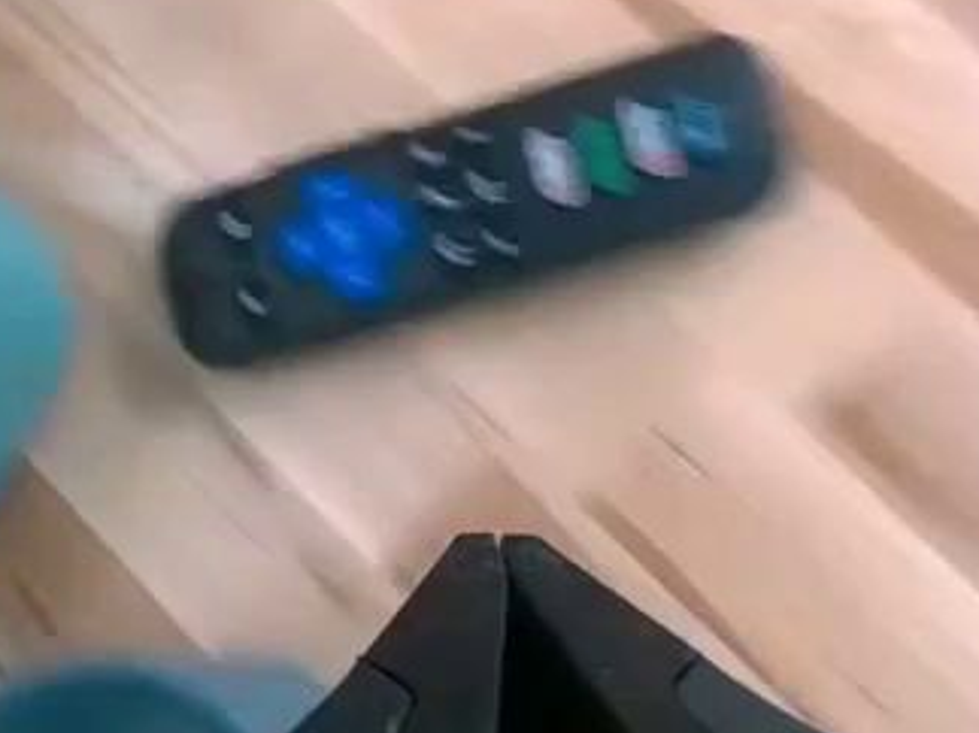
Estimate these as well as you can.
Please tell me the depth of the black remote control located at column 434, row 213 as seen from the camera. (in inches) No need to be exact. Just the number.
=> 8
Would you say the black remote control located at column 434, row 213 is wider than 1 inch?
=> Yes
